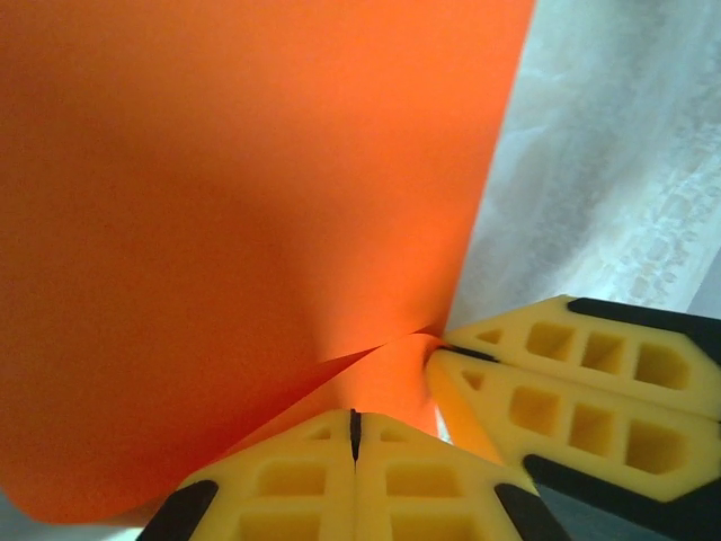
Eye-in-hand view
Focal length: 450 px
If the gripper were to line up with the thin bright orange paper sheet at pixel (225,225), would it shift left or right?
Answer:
It's left for the thin bright orange paper sheet at pixel (225,225).
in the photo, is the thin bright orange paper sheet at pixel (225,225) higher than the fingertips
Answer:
Yes.
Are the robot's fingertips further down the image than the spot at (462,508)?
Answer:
No.
